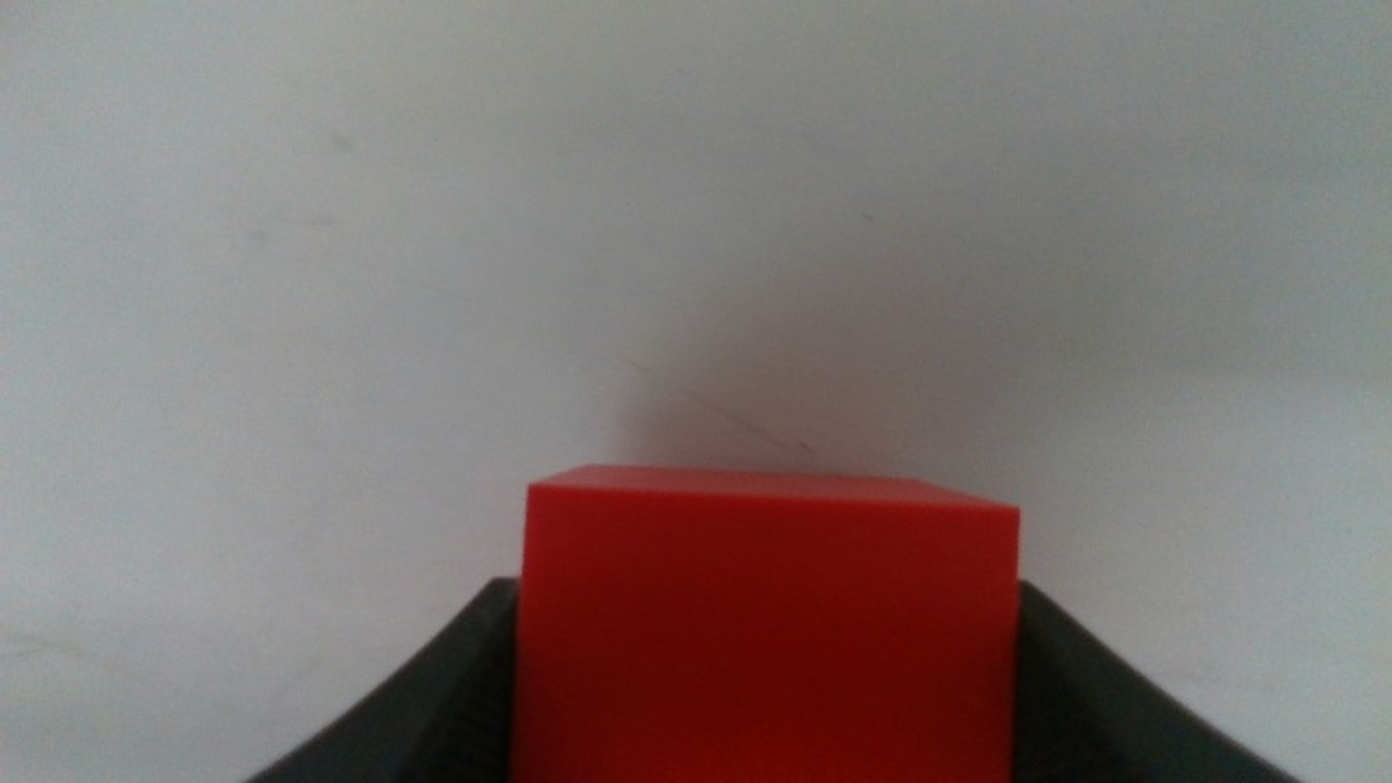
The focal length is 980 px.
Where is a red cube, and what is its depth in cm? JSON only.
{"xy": [766, 612], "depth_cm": 10.4}
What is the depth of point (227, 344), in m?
0.157
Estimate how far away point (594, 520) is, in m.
0.106
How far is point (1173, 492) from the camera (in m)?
0.147
